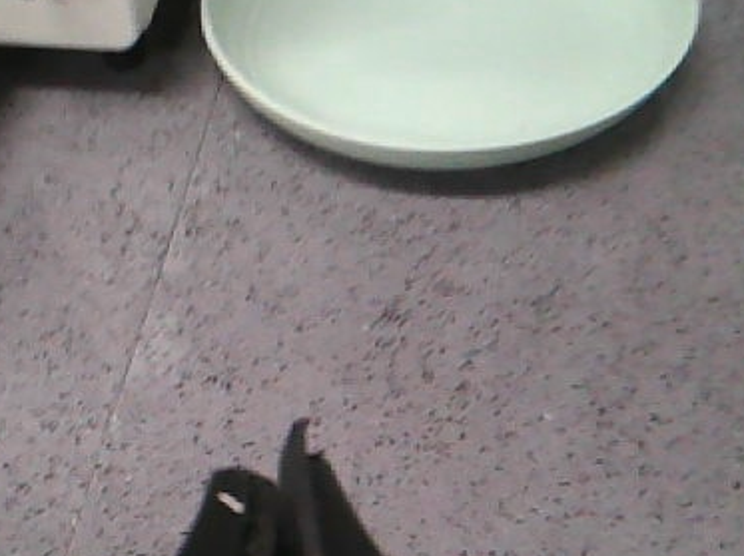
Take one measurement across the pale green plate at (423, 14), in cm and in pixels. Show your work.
Physical size ≈ 19.4 cm
Edges: (202, 14), (697, 14)
Size in pixels = 697 − 202 = 495 px
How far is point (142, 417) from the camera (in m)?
0.31
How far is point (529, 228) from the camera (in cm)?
35.2
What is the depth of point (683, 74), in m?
0.40
